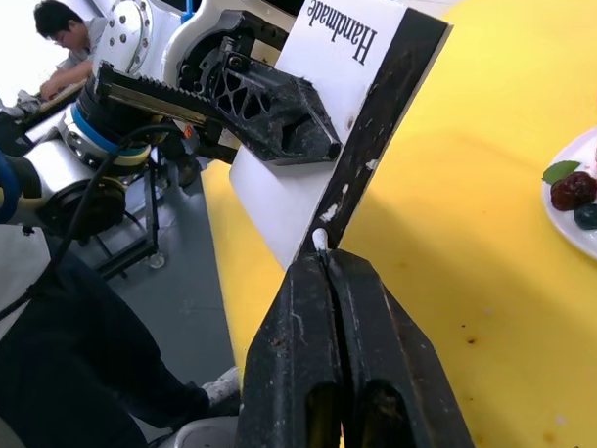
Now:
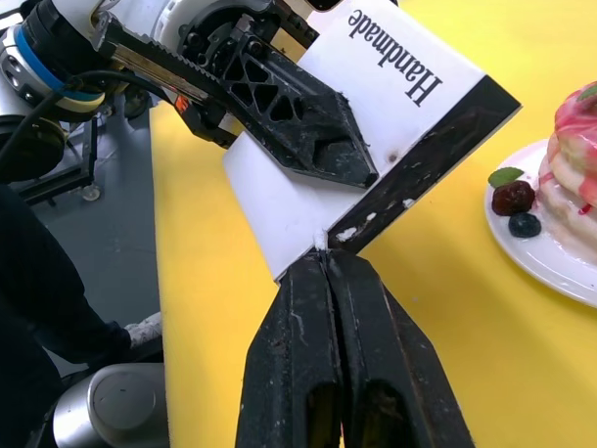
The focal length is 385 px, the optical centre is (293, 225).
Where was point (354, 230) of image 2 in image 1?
moved
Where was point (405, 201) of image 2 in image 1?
moved
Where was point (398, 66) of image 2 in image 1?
moved
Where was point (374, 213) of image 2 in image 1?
moved
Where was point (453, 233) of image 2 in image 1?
[515, 237]
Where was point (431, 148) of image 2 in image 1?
moved
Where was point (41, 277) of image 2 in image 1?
[121, 345]
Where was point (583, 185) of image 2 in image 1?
out of view
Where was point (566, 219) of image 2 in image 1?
out of view
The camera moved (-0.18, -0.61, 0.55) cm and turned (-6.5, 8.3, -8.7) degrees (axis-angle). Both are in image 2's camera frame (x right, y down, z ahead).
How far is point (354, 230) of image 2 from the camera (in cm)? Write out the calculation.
Same point in image 1: it moved, so can't triangulate
Depth by eye ≈ 10.2 cm
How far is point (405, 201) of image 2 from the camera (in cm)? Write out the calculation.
Same point in image 1: it moved, so can't triangulate
Depth by eye ≈ 9.7 cm
